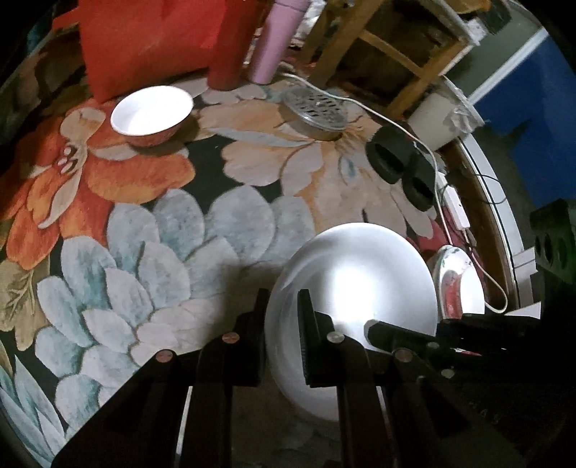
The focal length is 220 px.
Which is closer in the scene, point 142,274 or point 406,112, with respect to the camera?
point 142,274

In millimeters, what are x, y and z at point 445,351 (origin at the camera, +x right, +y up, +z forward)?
(87, -61, 87)

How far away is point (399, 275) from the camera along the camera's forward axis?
0.416 ft

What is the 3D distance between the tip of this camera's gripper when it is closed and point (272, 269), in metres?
0.120

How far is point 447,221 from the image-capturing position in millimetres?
474

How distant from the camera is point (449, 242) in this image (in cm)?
43.3

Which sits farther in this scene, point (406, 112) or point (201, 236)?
point (406, 112)

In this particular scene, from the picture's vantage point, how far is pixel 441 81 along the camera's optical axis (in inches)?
17.48

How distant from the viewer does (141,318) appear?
0.176 metres

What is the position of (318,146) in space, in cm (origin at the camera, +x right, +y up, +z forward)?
(5.8, 16.5, 36.4)

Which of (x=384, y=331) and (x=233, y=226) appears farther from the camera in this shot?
(x=233, y=226)

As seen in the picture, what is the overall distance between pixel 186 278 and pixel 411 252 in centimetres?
20.2

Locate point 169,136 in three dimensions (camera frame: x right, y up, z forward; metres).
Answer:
(-0.151, 0.133, 0.236)

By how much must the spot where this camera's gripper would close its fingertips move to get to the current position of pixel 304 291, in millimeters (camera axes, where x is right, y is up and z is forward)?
(10, 8, -16)

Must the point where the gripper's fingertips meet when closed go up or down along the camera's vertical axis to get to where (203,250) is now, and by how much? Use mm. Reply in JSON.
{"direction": "up", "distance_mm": 24}

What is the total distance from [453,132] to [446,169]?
0.149 meters

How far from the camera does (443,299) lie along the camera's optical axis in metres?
0.287

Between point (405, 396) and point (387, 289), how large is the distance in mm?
95

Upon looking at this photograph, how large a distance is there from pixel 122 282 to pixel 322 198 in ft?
0.921

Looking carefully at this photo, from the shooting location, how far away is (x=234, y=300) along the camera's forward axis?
22.1 centimetres

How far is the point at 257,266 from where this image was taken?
244 millimetres

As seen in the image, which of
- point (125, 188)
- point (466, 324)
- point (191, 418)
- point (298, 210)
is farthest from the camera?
point (298, 210)

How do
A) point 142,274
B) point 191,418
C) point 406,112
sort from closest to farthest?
point 191,418 → point 142,274 → point 406,112

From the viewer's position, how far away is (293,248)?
0.269 metres

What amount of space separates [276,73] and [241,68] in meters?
0.138

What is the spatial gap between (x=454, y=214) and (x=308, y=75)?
55.2 centimetres

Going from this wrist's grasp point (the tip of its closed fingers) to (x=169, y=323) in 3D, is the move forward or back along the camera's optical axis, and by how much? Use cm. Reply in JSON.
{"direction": "forward", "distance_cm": 5.4}
